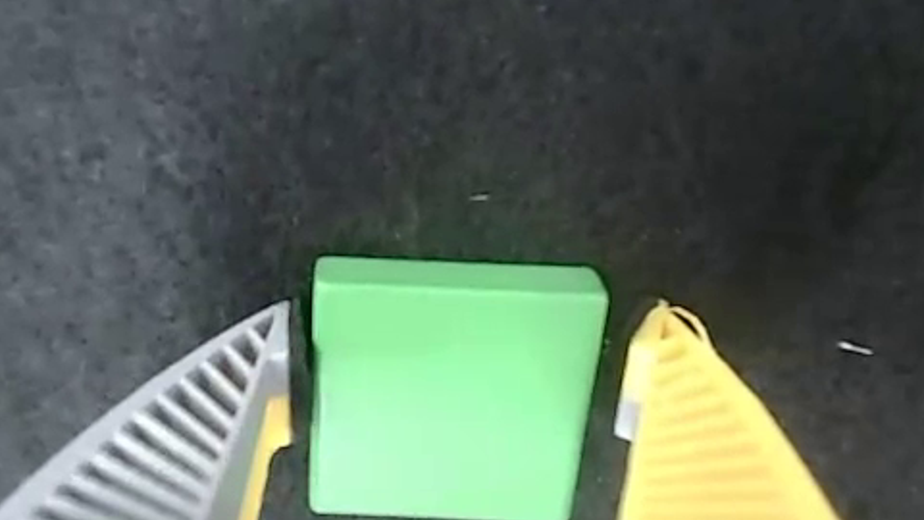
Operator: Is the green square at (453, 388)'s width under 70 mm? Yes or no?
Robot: yes
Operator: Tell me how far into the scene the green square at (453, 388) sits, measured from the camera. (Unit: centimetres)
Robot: approximately 10.5 cm
